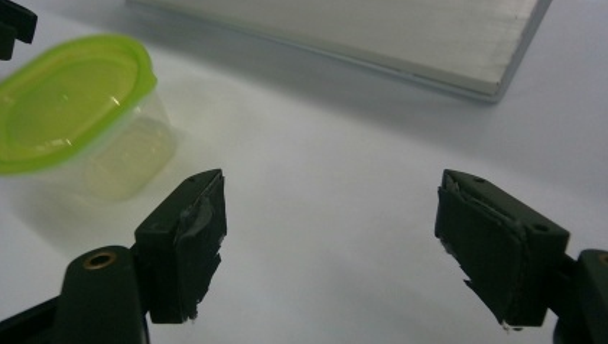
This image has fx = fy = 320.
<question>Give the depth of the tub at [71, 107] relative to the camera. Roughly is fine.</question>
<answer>Approx. 18 cm</answer>
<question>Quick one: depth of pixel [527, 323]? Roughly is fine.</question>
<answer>Approx. 7 cm</answer>
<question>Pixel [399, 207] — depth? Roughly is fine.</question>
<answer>Approx. 17 cm</answer>
